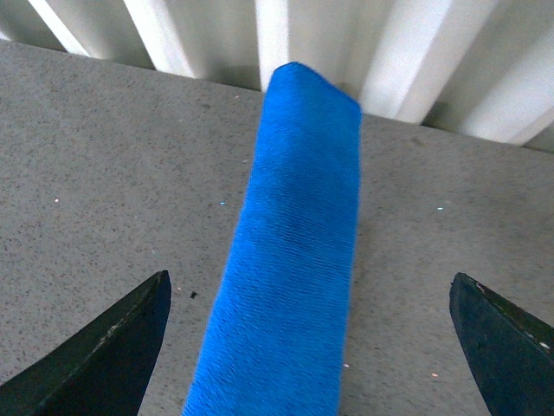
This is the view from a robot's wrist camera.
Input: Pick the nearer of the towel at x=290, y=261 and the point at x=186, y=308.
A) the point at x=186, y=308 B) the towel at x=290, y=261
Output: B) the towel at x=290, y=261
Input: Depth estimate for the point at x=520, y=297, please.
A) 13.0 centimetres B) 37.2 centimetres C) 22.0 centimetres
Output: B) 37.2 centimetres
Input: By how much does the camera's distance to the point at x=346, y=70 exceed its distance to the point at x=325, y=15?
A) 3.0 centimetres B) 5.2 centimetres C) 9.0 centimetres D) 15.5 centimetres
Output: C) 9.0 centimetres
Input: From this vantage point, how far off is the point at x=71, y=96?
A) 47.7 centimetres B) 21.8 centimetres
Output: A) 47.7 centimetres
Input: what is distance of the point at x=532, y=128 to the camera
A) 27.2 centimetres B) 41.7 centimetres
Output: B) 41.7 centimetres
